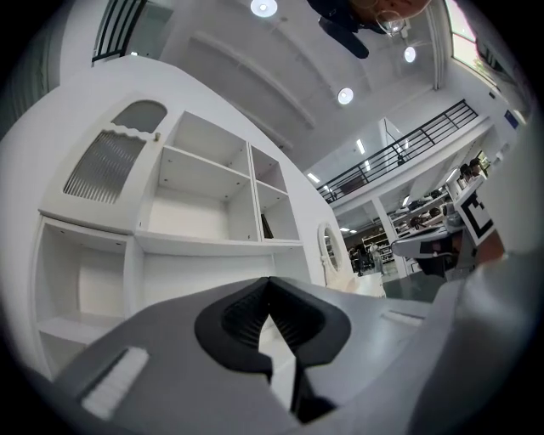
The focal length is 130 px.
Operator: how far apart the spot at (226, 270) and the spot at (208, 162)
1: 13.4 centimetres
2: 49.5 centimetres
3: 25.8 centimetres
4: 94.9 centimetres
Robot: 2
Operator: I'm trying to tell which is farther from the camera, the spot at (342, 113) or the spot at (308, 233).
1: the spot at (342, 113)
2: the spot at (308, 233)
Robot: 1
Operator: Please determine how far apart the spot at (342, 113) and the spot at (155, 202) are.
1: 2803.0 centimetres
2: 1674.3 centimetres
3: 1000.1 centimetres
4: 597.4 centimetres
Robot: 4
